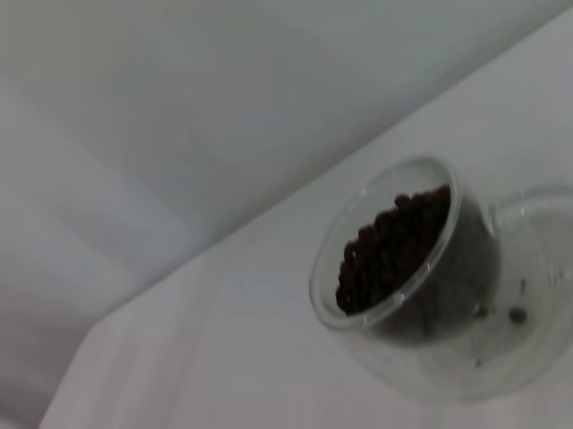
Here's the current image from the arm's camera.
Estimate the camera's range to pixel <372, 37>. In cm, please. 42.9 centimetres.
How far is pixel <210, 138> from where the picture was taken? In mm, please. 526 millimetres.
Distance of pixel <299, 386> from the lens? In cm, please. 35.0 centimetres.
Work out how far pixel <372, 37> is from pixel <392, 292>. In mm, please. 265 millimetres.
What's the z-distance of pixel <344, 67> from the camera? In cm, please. 45.1 centimetres.
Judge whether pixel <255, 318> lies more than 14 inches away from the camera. Yes.
